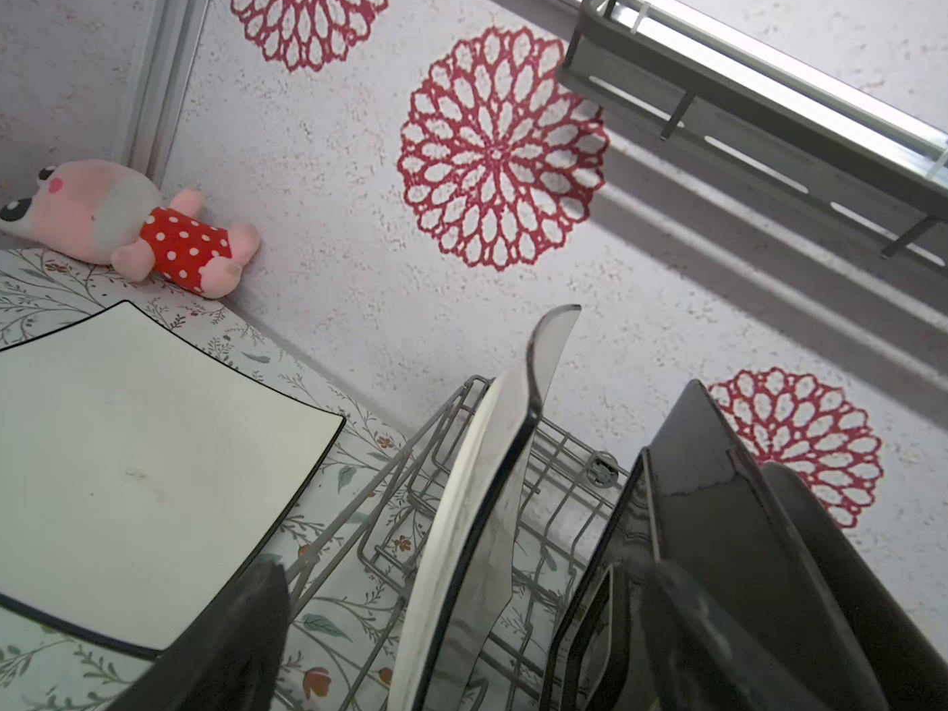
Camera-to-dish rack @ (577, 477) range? 45.2 centimetres.
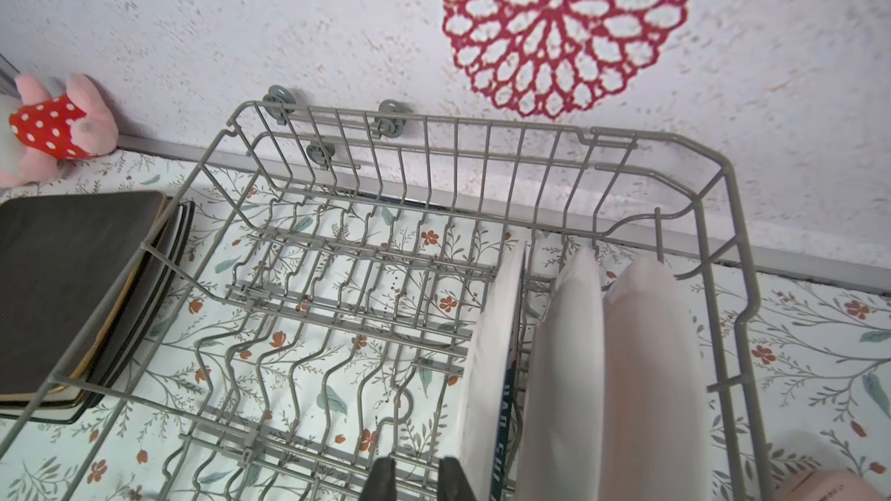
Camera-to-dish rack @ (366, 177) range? 38.7 centimetres.
